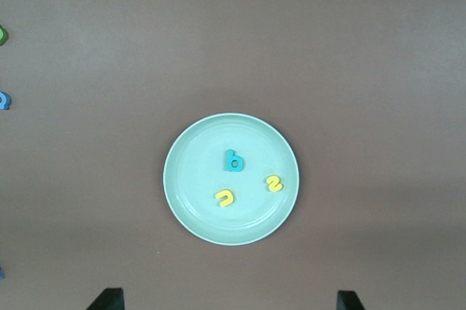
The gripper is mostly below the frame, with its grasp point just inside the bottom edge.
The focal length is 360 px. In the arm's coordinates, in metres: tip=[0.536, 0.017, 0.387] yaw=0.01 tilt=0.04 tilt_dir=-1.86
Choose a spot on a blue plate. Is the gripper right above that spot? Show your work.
Blue plate: pixel (231, 152)
Where the gripper would land: (251, 167)
Offset right in the image ≈ -0.029 m
Offset up in the image ≈ 0.023 m
Image right, in the arm's axes = (cos(yaw), sin(yaw)) = (cos(0.01), sin(0.01)) = (1.000, 0.010)
Image up, in the arm's axes = (-sin(yaw), cos(yaw)) = (-0.010, 1.000)
Move = offset right · image right + offset up · image up = -0.029 · (1.000, 0.010) + 0.023 · (-0.010, 1.000) = (-0.029, 0.023) m
Target = tip + move = (0.536, 0.017) + (-0.029, 0.023) = (0.507, 0.040) m
Distance to move = √((-0.029)² + 0.023²) = 0.037 m
Lined up (within 0.02 m)? 0.037 ≥ 0.02, so no
